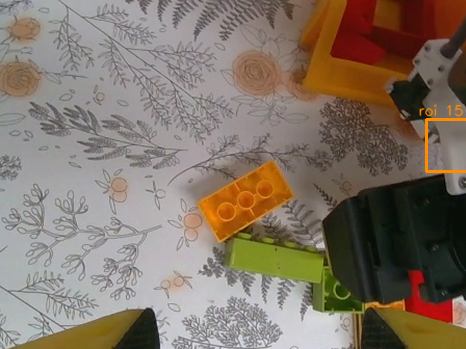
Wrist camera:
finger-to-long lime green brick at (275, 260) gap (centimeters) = 17.7
